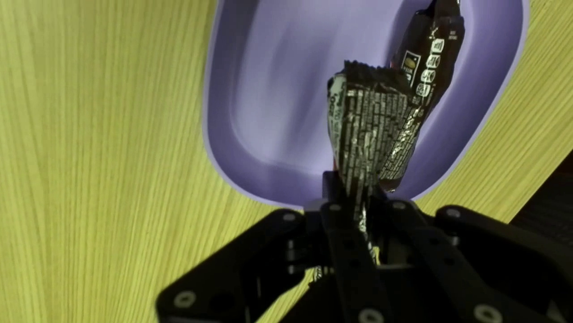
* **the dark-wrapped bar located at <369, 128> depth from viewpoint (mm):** 131
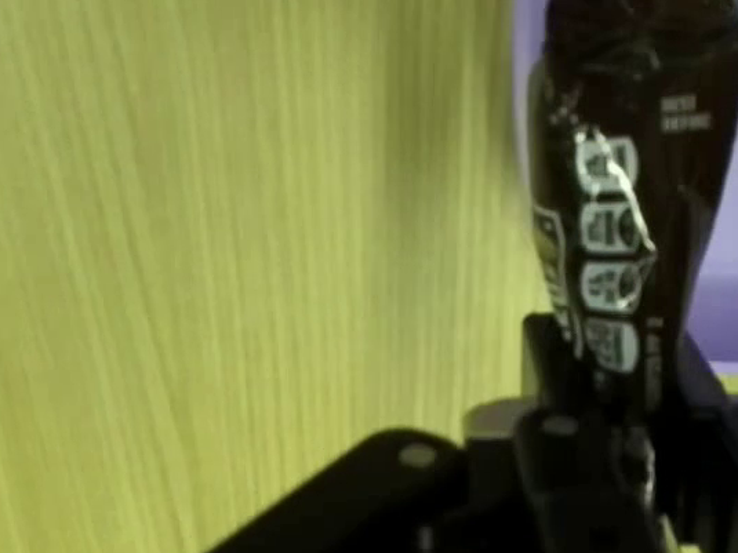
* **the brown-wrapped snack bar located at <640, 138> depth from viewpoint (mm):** 127
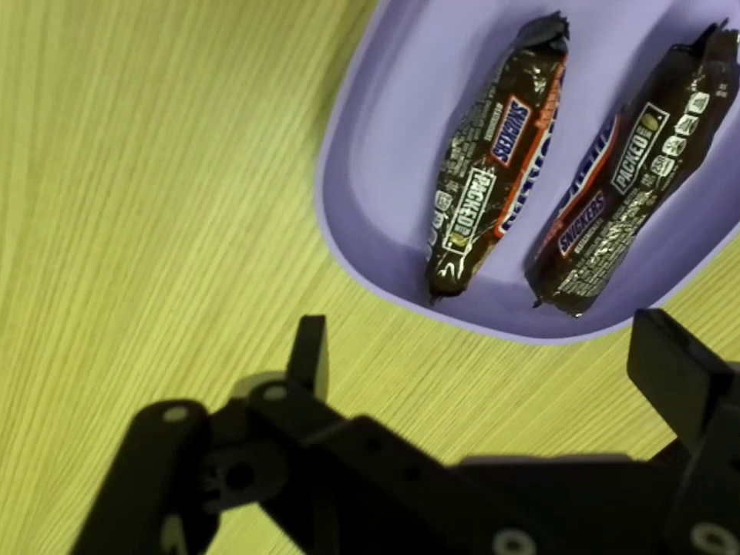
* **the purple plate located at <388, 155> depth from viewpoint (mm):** 247
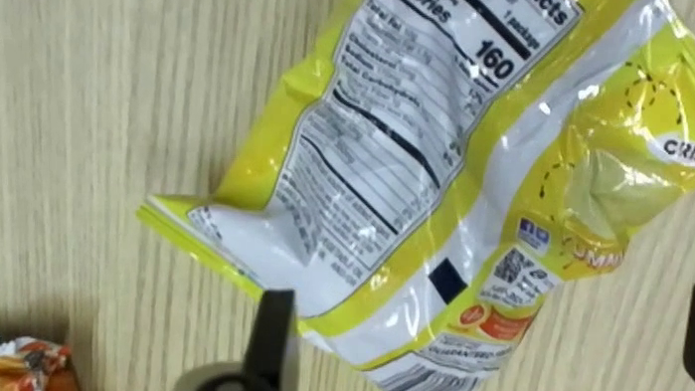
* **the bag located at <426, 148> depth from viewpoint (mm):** 199
